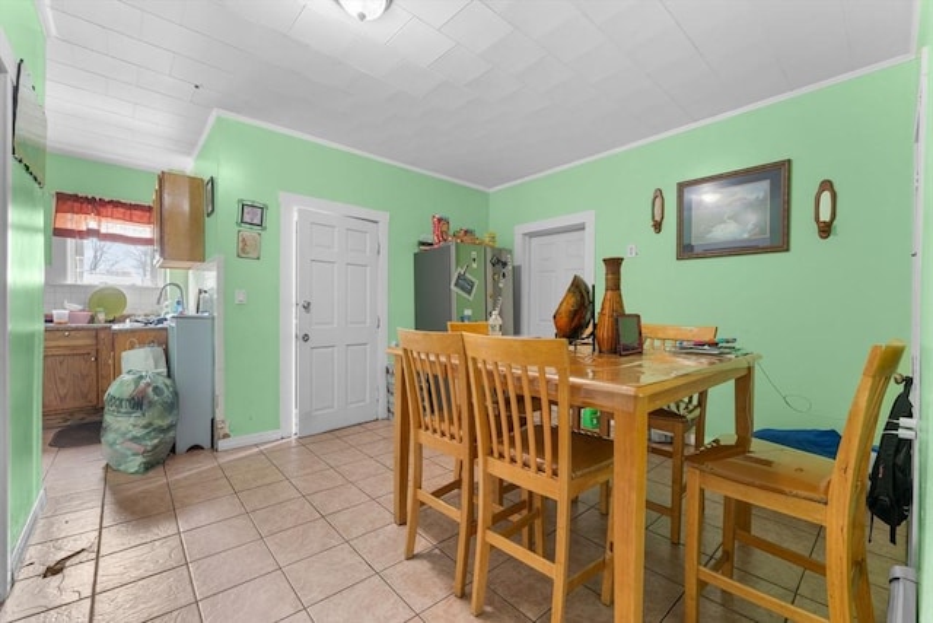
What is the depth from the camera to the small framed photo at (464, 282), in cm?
388.4
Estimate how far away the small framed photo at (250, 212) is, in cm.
309.4
